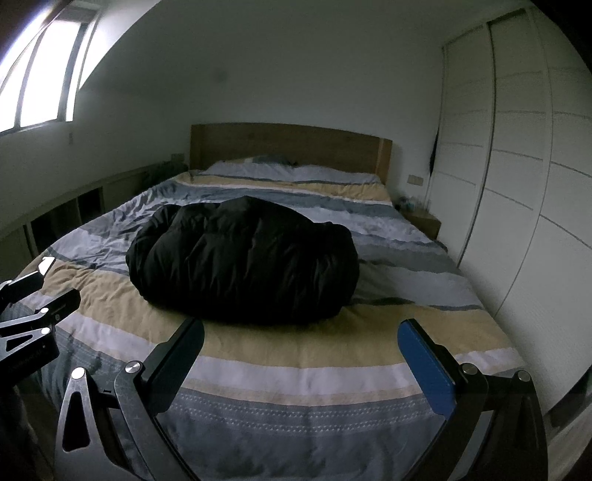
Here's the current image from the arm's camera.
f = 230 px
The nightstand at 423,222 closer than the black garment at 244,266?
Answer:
No
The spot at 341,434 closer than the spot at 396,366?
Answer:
Yes
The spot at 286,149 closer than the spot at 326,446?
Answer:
No
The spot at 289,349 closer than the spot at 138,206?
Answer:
Yes
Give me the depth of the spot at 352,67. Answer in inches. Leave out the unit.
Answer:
59.9
